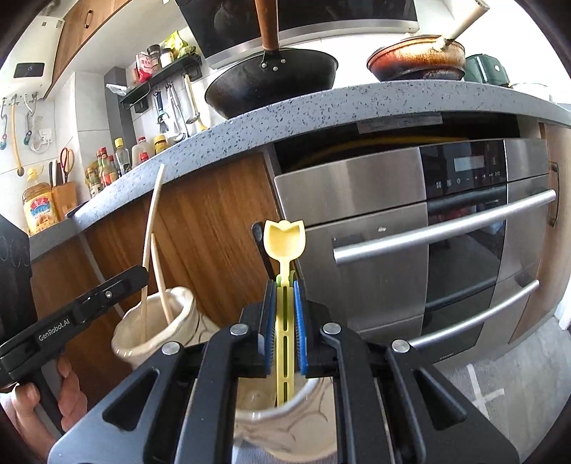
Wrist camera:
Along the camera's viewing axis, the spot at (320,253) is 0.303 m out.
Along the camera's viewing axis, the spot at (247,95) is 0.394 m out.
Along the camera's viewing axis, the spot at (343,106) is 0.206 m out.
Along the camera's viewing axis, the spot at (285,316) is 0.112 m out.
